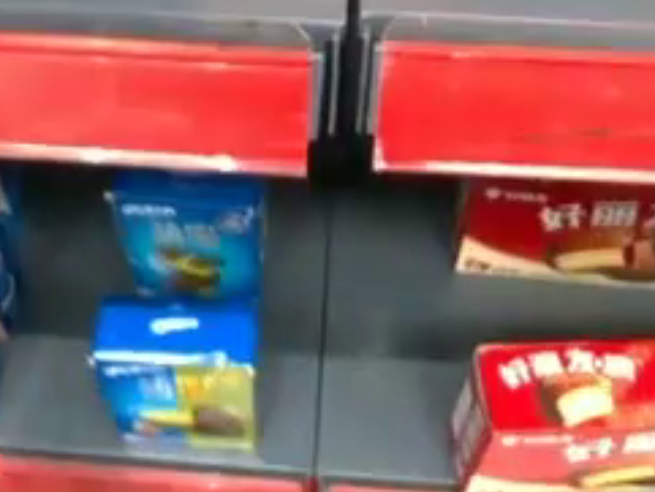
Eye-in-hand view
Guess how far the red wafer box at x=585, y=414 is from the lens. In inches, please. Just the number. 20.9
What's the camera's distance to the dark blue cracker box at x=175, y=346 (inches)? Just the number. 21.2
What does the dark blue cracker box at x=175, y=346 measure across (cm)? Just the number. 9.8
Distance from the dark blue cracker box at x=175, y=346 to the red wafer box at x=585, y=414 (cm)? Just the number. 25.2
